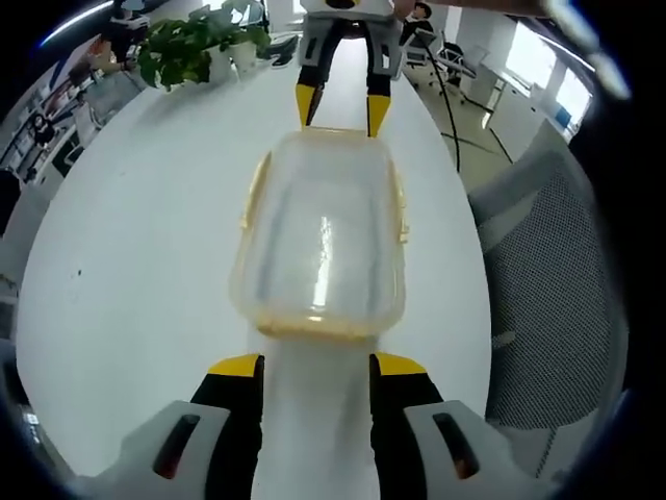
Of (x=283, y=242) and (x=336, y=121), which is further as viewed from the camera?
(x=336, y=121)

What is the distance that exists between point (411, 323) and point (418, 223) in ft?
0.38

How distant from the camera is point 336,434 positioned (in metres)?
0.14

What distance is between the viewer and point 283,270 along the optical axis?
0.19 metres

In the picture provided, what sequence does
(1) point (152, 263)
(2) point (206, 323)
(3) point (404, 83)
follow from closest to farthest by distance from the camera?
(2) point (206, 323), (1) point (152, 263), (3) point (404, 83)

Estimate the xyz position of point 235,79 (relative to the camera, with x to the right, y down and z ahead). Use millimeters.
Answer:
(-256, -485, 440)

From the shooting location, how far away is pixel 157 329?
173 mm

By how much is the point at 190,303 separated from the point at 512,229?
38.7 cm

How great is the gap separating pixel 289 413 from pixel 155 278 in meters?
0.20

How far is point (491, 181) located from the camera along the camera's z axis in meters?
0.23

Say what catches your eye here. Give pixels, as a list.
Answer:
- white table (135,271)
- potted green plant (198,47)
- clear plastic food container (317,245)
- grey mesh chair (552,281)

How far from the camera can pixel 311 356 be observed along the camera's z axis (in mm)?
175

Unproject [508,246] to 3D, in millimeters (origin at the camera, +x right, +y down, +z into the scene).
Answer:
(235, -7, 214)

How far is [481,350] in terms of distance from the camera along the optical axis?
17.4 cm

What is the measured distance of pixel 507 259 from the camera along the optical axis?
21.3cm

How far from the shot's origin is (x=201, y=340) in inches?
6.85

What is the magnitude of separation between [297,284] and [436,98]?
3.20 m

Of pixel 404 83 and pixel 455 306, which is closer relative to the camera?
pixel 455 306
